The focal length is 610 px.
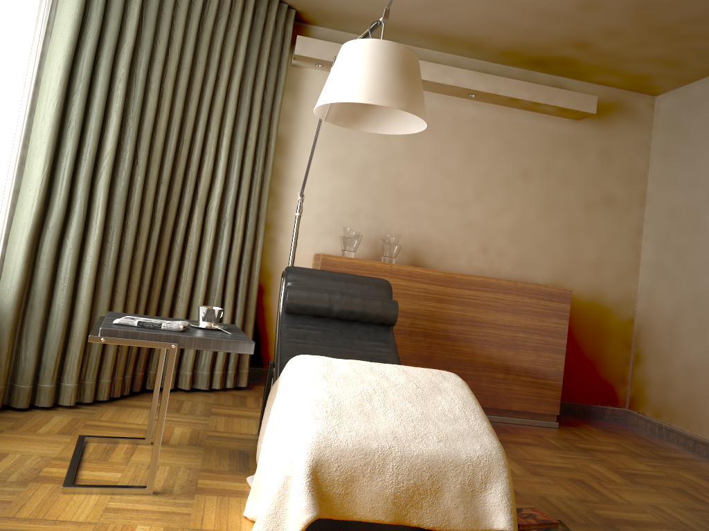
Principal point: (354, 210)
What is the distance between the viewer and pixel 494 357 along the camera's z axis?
388 centimetres

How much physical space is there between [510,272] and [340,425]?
2.97 m

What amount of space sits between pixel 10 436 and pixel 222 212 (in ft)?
5.40

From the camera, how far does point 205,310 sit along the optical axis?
2341mm

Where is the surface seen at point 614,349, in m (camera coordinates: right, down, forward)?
(1.92, 1.03, 4.51)

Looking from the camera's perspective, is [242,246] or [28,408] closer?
[28,408]

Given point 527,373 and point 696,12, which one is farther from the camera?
point 527,373

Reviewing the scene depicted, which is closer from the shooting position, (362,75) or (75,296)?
(362,75)

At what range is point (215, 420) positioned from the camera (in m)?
3.00

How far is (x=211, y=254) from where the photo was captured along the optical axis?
11.7 ft

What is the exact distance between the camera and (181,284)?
137 inches

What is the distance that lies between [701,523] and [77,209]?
9.86ft

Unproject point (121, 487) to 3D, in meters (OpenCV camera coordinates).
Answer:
(-0.75, 0.90, 1.98)

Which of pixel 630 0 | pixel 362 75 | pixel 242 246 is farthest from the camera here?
pixel 242 246

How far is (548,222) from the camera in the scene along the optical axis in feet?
14.7

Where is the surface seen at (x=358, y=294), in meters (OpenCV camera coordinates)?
(0.02, 0.42, 3.04)

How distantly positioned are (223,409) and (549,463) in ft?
5.55

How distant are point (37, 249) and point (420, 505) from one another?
208 centimetres

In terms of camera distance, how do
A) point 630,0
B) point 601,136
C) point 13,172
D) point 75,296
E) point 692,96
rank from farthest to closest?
1. point 601,136
2. point 692,96
3. point 630,0
4. point 75,296
5. point 13,172

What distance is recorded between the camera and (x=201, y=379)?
11.6ft

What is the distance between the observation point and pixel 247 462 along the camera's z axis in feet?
8.03

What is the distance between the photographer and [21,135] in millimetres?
2623

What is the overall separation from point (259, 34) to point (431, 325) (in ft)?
6.89
